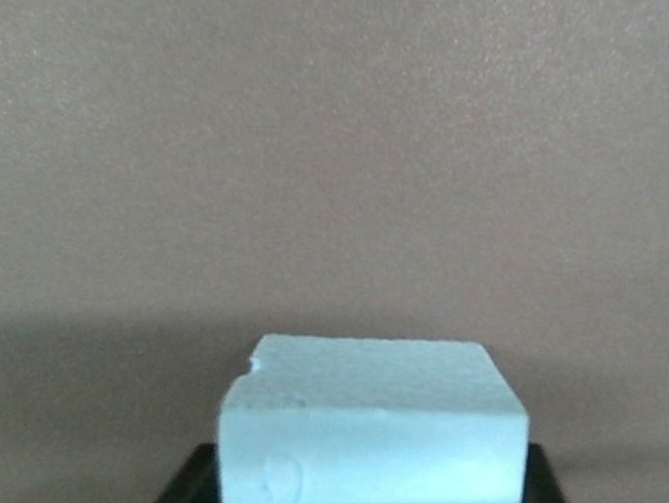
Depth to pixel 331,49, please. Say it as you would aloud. one hundred sixty-nine millimetres
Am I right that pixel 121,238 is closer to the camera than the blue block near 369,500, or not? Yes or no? no
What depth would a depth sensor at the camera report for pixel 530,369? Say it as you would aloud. one hundred seventy-five millimetres
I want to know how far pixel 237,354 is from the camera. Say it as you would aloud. one hundred seventy-eight millimetres
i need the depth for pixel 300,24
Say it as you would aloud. one hundred sixty-eight millimetres
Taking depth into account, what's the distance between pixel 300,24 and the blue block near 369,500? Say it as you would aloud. one hundred sixteen millimetres
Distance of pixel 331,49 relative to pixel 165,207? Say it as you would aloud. sixty millimetres
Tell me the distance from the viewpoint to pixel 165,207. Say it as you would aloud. one hundred seventy-four millimetres
